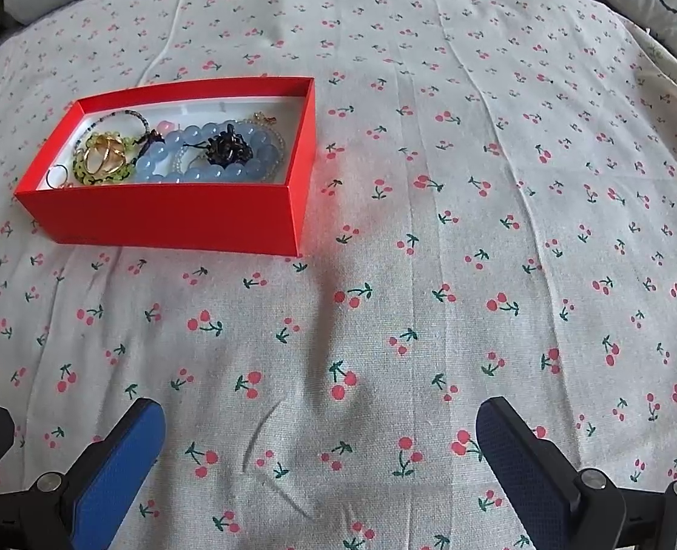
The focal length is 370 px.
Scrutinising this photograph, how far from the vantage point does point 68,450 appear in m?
0.14

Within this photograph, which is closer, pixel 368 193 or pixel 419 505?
pixel 419 505

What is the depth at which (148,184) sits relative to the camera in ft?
0.52

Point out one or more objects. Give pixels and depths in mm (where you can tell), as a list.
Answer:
- small black ornament (228, 148): 183 mm
- pale blue bead bracelet (187, 154)
- red box (187, 217): 178 mm

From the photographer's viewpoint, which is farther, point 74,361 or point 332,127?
point 332,127

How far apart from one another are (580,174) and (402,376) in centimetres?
20.6

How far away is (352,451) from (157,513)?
96 mm

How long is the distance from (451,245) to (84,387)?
0.718 ft

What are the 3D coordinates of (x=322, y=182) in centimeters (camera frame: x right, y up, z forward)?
(-1.0, 5.8, 22.7)

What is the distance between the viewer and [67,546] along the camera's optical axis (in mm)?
40

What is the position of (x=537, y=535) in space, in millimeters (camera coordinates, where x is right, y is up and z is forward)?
(47, -59, 61)

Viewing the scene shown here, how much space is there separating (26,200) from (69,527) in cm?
20.8

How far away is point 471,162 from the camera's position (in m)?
0.23

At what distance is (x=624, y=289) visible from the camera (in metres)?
0.18

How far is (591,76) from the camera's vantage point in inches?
11.79

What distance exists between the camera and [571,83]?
289 mm

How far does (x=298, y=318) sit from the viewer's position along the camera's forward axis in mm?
185

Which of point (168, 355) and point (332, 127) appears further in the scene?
point (332, 127)
